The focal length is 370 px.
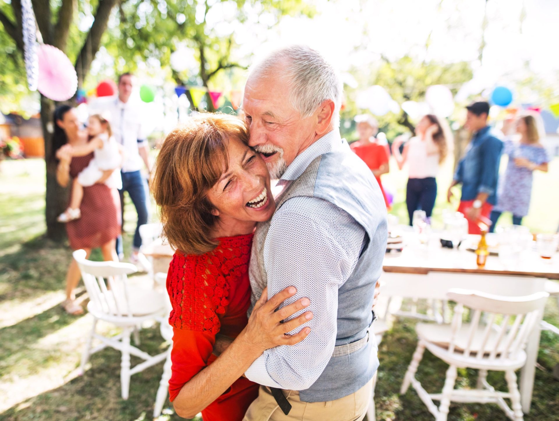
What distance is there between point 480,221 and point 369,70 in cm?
1063

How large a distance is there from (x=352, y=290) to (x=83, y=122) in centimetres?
456

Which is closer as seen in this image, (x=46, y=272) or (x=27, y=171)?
(x=46, y=272)

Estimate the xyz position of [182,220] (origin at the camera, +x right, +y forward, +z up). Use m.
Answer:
(-0.32, 1.21, -0.03)

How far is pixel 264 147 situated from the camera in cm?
119

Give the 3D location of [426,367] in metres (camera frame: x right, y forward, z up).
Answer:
(1.20, 3.04, -1.28)

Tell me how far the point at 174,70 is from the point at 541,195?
10.8 m

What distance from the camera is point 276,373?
1.00m

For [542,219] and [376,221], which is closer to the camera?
[376,221]

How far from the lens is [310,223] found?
2.88 ft

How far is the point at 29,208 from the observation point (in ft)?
29.1

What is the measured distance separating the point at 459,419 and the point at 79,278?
12.5ft

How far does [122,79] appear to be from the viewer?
15.3 ft

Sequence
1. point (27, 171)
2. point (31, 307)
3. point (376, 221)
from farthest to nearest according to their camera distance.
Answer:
1. point (27, 171)
2. point (31, 307)
3. point (376, 221)

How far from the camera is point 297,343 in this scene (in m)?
0.96

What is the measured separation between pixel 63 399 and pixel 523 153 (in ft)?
17.6

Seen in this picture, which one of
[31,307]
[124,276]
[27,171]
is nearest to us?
[124,276]

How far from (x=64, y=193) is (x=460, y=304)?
18.6 ft

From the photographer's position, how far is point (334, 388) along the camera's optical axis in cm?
114

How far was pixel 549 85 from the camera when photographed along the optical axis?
7.54m

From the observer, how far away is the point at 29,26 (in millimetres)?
2674

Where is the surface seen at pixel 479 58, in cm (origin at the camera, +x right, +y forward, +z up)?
(521, 966, 394)

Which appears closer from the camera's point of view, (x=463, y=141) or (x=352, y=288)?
(x=352, y=288)
